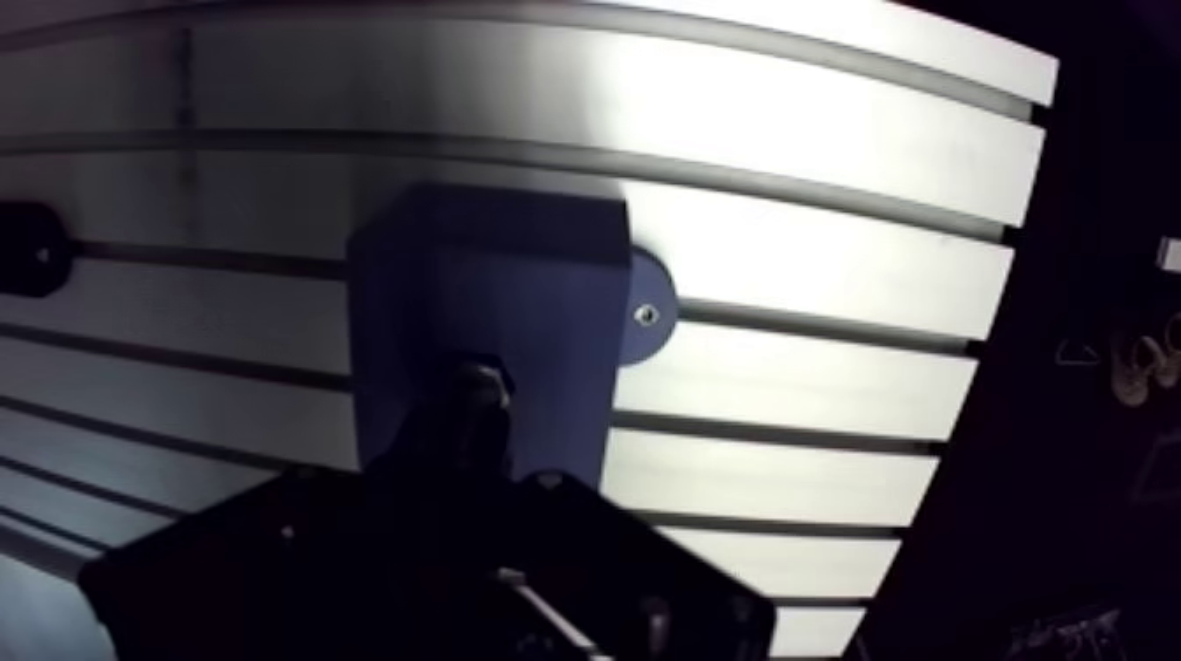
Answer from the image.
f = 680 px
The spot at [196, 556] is 154 millimetres above the work surface.
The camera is 226 millimetres above the work surface.
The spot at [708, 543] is 0 millimetres above the work surface.
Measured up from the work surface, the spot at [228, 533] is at 147 millimetres.
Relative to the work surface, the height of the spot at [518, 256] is 68 millimetres.
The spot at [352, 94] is 0 millimetres above the work surface.
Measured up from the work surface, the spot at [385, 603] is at 164 millimetres.
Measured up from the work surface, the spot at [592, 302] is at 70 millimetres.
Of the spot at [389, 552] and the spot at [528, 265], the spot at [389, 552] is higher.
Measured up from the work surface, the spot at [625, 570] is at 148 millimetres.
